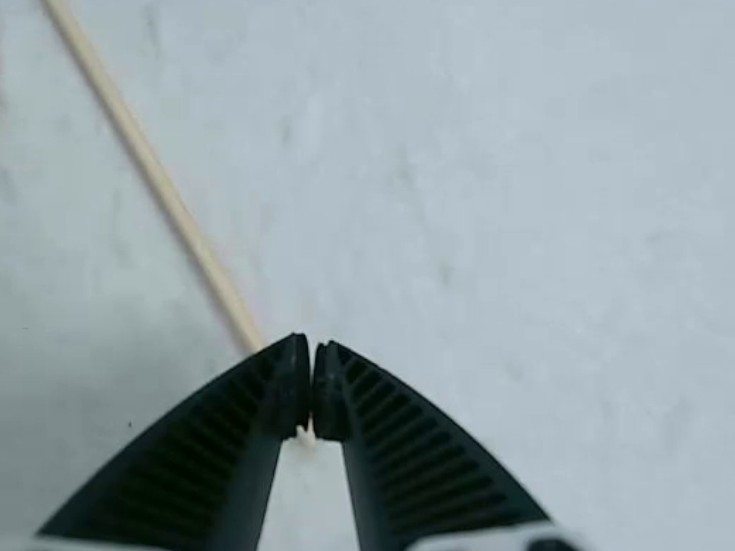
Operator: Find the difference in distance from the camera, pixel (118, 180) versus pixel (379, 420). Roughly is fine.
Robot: Pixel (118, 180) is 0.09 m farther back.
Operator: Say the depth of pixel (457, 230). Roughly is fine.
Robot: The depth is 0.20 m.
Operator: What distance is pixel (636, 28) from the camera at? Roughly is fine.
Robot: That's 0.22 m.
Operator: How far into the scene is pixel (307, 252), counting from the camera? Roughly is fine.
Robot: I'd say 0.20 m.
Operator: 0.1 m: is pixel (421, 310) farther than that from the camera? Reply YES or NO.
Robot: YES
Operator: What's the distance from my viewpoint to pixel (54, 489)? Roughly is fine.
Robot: 0.18 m, roughly.
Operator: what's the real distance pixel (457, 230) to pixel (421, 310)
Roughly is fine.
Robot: Best guess: 0.03 m.
